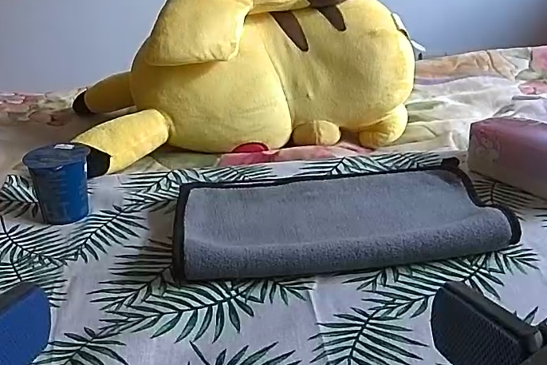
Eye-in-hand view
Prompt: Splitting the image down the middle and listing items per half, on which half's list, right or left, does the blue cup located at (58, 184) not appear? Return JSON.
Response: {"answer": "right"}

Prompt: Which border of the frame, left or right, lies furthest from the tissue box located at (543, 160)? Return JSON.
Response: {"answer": "left"}

